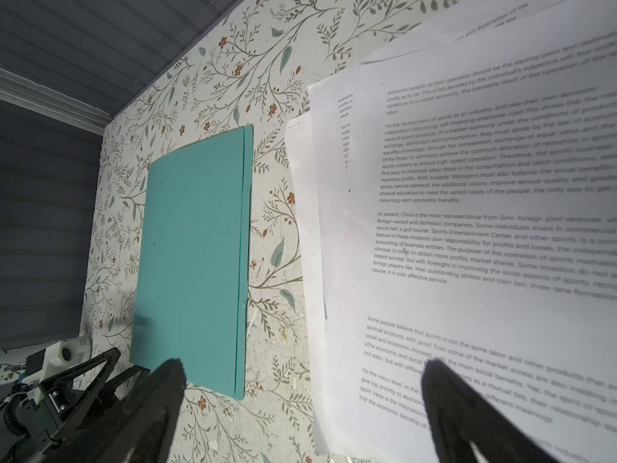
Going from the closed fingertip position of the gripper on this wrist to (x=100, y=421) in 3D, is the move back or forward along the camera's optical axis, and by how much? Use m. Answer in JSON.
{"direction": "back", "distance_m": 0.030}

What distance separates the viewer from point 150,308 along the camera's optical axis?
1.395 ft

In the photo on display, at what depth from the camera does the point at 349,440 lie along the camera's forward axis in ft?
0.708

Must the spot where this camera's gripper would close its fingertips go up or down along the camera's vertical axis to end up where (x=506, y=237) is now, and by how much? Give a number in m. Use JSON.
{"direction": "up", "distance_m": 0.045}

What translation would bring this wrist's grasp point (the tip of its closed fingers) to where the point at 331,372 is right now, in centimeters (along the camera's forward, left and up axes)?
(13.4, -2.3, -6.6)

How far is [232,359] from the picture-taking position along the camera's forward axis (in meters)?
0.302

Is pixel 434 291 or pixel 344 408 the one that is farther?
pixel 344 408

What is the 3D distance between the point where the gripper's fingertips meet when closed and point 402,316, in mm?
132

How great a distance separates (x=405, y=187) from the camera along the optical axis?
213mm

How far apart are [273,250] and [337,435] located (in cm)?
16.6

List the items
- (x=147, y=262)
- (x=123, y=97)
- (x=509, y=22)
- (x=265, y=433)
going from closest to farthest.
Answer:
(x=509, y=22) → (x=265, y=433) → (x=147, y=262) → (x=123, y=97)

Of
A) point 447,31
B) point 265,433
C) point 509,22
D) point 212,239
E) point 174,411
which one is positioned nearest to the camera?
point 174,411

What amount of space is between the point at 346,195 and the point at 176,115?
1.250ft

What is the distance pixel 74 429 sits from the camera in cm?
29.6

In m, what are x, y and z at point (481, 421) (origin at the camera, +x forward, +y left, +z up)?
(0.068, -0.044, -0.045)

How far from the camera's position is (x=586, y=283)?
14.9 centimetres

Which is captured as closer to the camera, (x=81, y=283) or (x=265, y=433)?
(x=265, y=433)

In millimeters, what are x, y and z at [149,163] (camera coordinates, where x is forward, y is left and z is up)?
(499, 310, 125)

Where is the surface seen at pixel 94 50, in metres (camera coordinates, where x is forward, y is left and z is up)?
(0.508, 0.431, 0.342)

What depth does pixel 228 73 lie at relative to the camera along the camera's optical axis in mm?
379

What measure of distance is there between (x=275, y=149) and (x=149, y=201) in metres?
0.306

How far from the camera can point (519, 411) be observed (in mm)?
159

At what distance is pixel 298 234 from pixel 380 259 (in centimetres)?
8.9

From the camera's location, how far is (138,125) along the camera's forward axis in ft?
1.801

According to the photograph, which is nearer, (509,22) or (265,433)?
(509,22)

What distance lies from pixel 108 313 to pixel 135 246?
0.151 m

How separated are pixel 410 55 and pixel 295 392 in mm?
304
